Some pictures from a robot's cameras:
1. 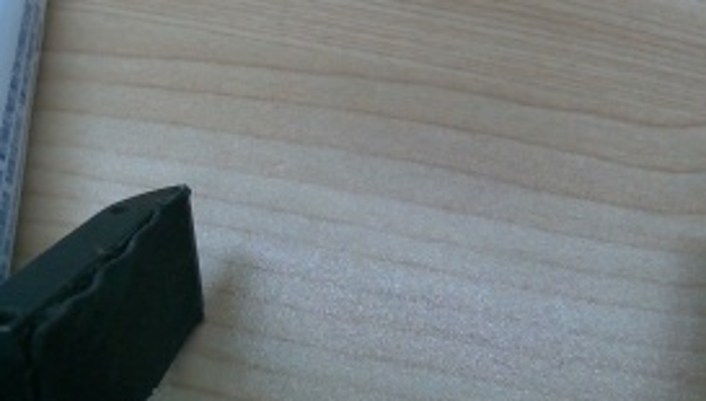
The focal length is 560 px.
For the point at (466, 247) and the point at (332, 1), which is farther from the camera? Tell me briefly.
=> Probably the point at (332, 1).
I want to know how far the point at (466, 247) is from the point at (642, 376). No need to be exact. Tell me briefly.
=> Just about 4 centimetres.
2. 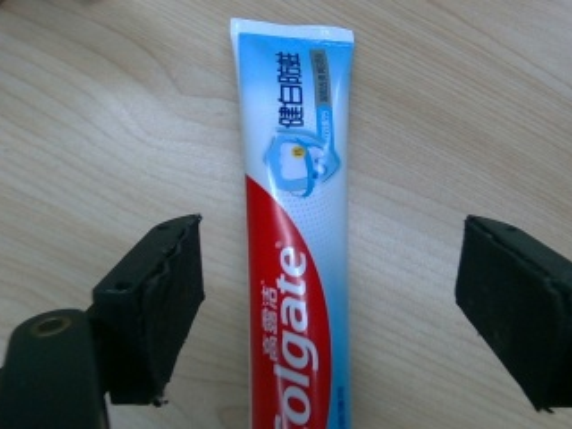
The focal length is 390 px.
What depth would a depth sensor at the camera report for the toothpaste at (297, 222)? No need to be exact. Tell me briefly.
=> 15 centimetres.
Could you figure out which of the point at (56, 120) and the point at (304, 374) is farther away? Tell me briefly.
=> The point at (56, 120) lies farther out.
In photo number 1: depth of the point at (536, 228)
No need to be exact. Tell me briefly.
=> Roughly 10 centimetres from the viewpoint.
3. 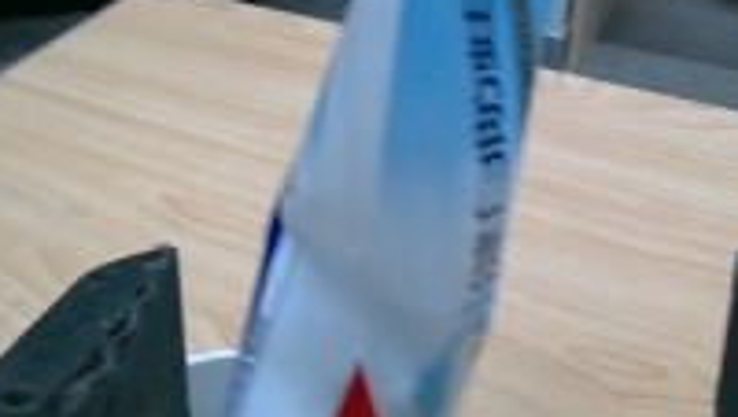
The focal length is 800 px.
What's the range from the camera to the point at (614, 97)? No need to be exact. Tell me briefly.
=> Estimated at 42 centimetres.
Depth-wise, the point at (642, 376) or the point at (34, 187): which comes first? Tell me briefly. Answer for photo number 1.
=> The closer one is the point at (642, 376).
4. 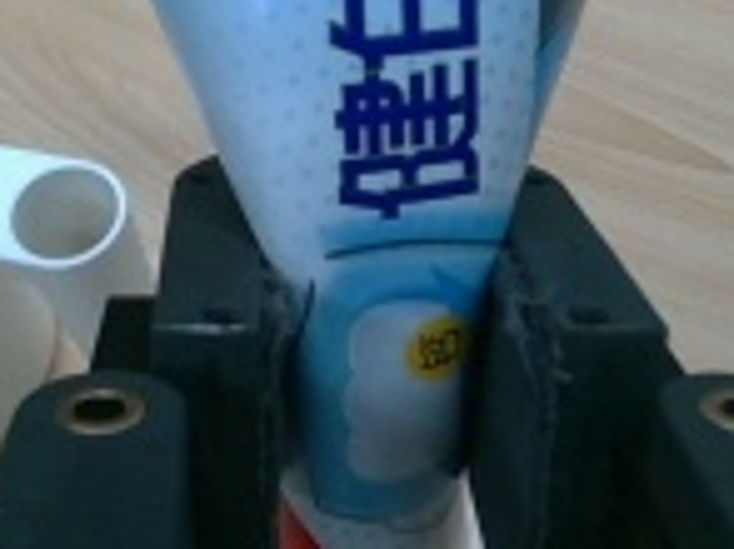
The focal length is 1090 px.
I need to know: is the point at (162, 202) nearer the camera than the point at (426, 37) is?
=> no
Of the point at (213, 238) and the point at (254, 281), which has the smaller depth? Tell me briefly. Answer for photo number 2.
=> The closer one is the point at (254, 281).
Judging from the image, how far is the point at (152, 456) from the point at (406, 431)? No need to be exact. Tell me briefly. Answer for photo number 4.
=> Around 3 centimetres.
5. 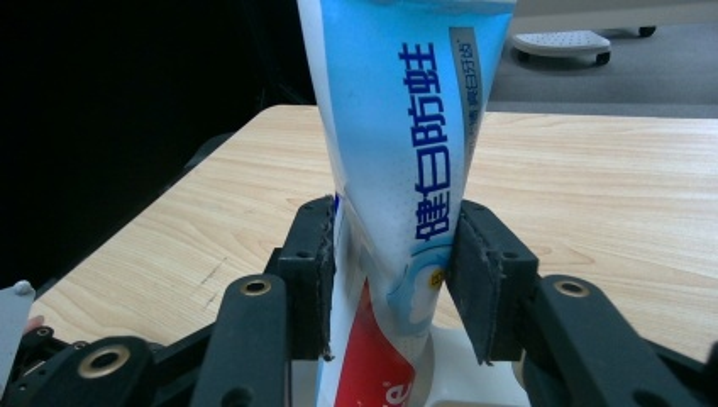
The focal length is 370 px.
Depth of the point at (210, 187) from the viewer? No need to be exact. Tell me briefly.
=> Estimated at 40 centimetres.
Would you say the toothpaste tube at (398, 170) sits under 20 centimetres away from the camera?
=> yes
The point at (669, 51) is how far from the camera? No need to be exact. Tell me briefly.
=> Depth: 157 centimetres.
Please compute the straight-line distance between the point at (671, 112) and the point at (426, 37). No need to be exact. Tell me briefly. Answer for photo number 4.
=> My estimate is 25 centimetres.
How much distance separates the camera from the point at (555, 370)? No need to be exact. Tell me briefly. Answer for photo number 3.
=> Close to 28 centimetres.
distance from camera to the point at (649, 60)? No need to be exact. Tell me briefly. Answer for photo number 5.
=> About 156 centimetres from the camera.
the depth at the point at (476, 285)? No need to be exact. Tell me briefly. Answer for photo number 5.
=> The depth is 8 centimetres.
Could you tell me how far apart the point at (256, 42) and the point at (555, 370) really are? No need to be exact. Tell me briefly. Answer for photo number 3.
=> Just about 29 centimetres.
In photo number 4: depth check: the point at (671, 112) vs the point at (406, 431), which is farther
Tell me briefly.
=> The point at (671, 112) is further away.
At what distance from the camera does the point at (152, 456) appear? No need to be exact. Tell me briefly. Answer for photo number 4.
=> Roughly 7 centimetres from the viewpoint.
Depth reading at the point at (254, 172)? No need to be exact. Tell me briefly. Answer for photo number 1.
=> Approximately 11 centimetres.
